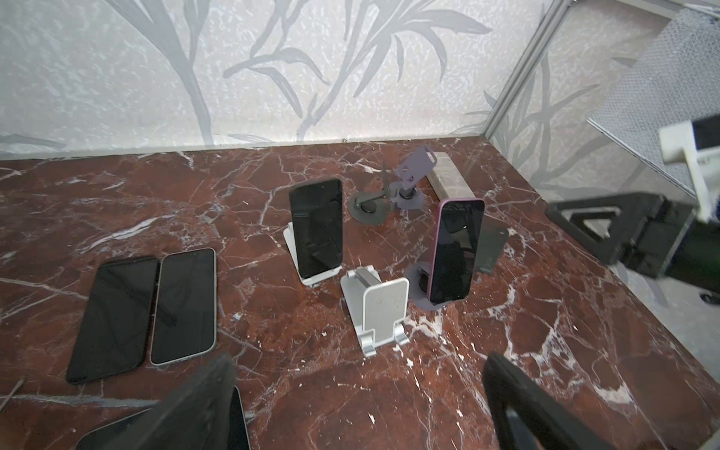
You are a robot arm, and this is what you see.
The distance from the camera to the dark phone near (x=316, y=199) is 327 mm.
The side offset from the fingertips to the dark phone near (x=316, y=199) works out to 54 mm left.
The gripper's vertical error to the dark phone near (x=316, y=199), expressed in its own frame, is 33 mm down.
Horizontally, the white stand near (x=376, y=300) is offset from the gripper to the right.
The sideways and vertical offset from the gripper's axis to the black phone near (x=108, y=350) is 295 mm left and 172 mm down.
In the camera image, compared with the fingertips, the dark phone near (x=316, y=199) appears higher.
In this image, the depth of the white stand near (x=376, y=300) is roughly 318 mm.
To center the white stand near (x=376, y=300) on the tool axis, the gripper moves 23 mm right and 137 mm down.
